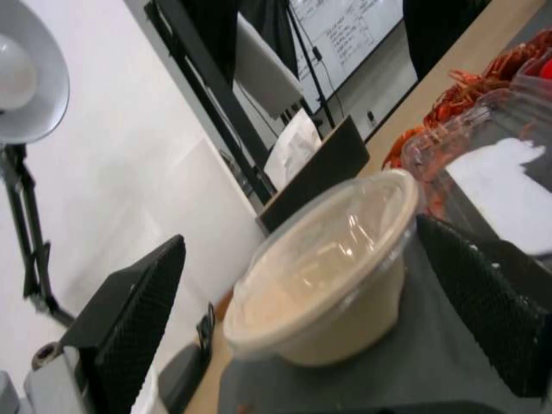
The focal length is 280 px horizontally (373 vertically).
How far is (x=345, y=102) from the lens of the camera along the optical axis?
110.76 inches

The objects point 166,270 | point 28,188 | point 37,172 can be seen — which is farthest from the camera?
point 37,172

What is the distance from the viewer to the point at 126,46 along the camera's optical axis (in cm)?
55.1

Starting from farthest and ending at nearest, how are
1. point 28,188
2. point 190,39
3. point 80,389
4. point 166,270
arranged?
point 190,39 → point 28,188 → point 166,270 → point 80,389

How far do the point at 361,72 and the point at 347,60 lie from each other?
0.315m

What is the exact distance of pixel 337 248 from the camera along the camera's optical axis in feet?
0.882

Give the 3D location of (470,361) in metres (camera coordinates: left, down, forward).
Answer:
(-0.109, 0.064, 0.156)

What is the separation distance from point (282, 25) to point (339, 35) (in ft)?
5.102

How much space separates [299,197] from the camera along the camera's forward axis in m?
0.514

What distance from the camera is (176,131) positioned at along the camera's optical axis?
1.880ft

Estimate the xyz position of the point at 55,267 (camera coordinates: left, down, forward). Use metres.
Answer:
(0.428, 0.084, 0.549)

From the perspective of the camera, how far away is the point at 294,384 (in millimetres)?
256

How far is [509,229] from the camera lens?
0.165 m

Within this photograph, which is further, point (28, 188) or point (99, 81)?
point (99, 81)

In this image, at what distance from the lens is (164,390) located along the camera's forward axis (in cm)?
43.6

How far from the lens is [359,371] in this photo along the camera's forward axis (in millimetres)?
210

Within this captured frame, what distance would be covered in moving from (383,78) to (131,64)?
9.334ft

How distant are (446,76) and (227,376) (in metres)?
0.560

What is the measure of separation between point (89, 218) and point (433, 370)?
0.605m

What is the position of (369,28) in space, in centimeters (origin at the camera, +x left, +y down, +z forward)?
(-88.8, -127.0, 262.9)

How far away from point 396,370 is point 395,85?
10.380 ft

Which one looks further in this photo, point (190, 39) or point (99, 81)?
point (190, 39)

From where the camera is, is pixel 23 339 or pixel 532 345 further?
pixel 23 339
